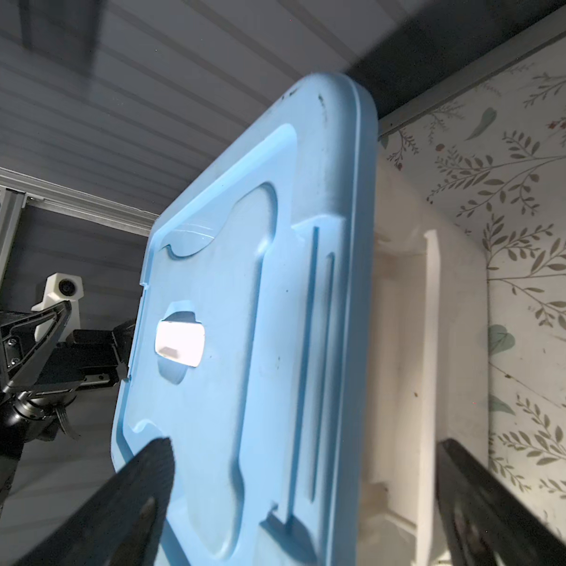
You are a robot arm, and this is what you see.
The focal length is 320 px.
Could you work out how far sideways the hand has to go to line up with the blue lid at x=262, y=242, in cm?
About 1.7 cm left, I think.
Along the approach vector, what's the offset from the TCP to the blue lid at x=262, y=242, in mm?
About 77 mm.
